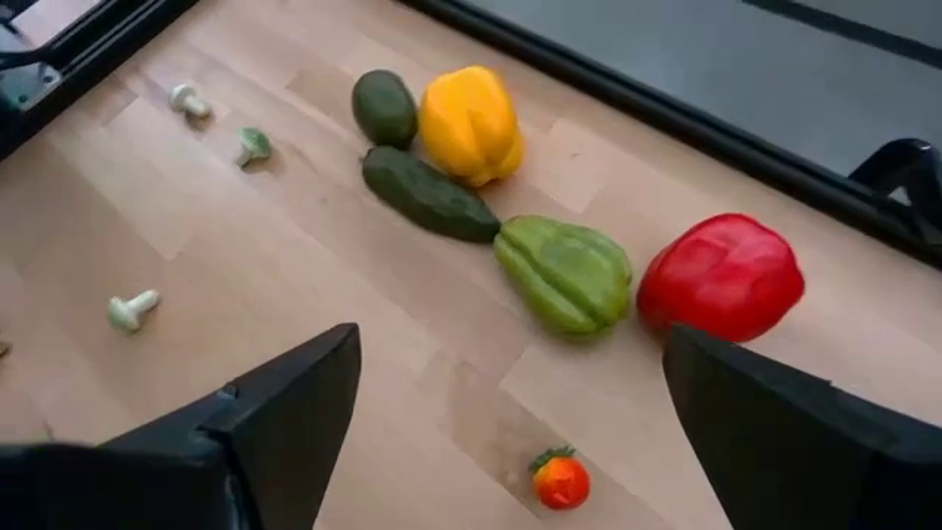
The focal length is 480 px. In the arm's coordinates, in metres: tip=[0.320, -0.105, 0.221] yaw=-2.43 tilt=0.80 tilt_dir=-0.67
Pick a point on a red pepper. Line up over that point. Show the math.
Red pepper: at (720, 277)
Spot straight below the gripper: (553, 434)
Error right in the picture ~ 0.103 m
Error up in the picture ~ 0.079 m
Picture right, in the arm's axes = (cos(yaw), sin(yaw)) = (cos(-2.43), sin(-2.43)) = (-0.757, -0.653)
Picture up, in the arm's axes = (-sin(yaw), cos(yaw)) = (0.653, -0.757)
Move = error right * picture right + error up * picture up = 0.103 * (-0.757, -0.653) + 0.079 * (0.653, -0.757) = (-0.026, -0.127) m
Goal = tip + move = (0.320, -0.105) + (-0.026, -0.127) = (0.294, -0.232) m
Distance to move = sqrt((-0.026)**2 + (-0.127)**2) = 0.130 m
Lined up before moving (within 0.02 m)? 0.130 >= 0.02, so no
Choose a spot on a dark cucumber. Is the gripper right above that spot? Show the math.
Dark cucumber: at (429, 192)
Spot straight below the gripper: (553, 434)
Error right in the picture ~ -0.080 m
Error up in the picture ~ 0.173 m
Picture right, in the arm's axes = (cos(yaw), sin(yaw)) = (cos(-2.43), sin(-2.43)) = (-0.757, -0.653)
Picture up, in the arm's axes = (-sin(yaw), cos(yaw)) = (0.653, -0.757)
Move = error right * picture right + error up * picture up = -0.080 * (-0.757, -0.653) + 0.173 * (0.653, -0.757) = (0.174, -0.079) m
Goal = tip + move = (0.320, -0.105) + (0.174, -0.079) = (0.494, -0.184) m
Distance to move = sqrt(0.174**2 + (-0.079)**2) = 0.191 m
Lined up (within 0.02 m)? 0.191 >= 0.02, so no
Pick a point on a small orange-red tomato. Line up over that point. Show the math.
Small orange-red tomato: at (560, 482)
Spot straight below the gripper: (553, 434)
Error right in the picture ~ 0.003 m
Error up in the picture ~ -0.029 m
Picture right, in the arm's axes = (cos(yaw), sin(yaw)) = (cos(-2.43), sin(-2.43)) = (-0.757, -0.653)
Picture up, in the arm's axes = (-sin(yaw), cos(yaw)) = (0.653, -0.757)
Move = error right * picture right + error up * picture up = 0.003 * (-0.757, -0.653) + (-0.029) * (0.653, -0.757) = (-0.021, 0.020) m
Goal = tip + move = (0.320, -0.105) + (-0.021, 0.020) = (0.299, -0.085) m
Distance to move = sqrt((-0.021)**2 + 0.020**2) = 0.029 m
Lined up before moving (within 0.02 m)? 0.029 >= 0.02, so no
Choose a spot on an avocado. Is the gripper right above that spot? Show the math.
Avocado: at (384, 108)
Spot straight below the gripper: (553, 434)
Error right in the picture ~ -0.116 m
Error up in the picture ~ 0.247 m
Picture right, in the arm's axes = (cos(yaw), sin(yaw)) = (cos(-2.43), sin(-2.43)) = (-0.757, -0.653)
Picture up, in the arm's axes = (-sin(yaw), cos(yaw)) = (0.653, -0.757)
Move = error right * picture right + error up * picture up = -0.116 * (-0.757, -0.653) + 0.247 * (0.653, -0.757) = (0.249, -0.111) m
Goal = tip + move = (0.320, -0.105) + (0.249, -0.111) = (0.569, -0.216) m
Distance to move = sqrt(0.249**2 + (-0.111)**2) = 0.273 m
Lined up (within 0.02 m)? 0.273 >= 0.02, so no
